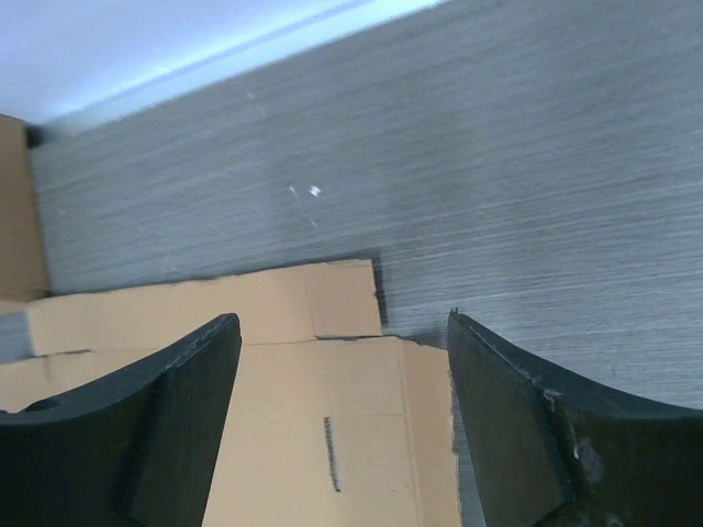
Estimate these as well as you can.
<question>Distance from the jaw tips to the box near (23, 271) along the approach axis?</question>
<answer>Around 18.7 cm</answer>
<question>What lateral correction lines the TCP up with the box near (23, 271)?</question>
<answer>31.8 cm left</answer>
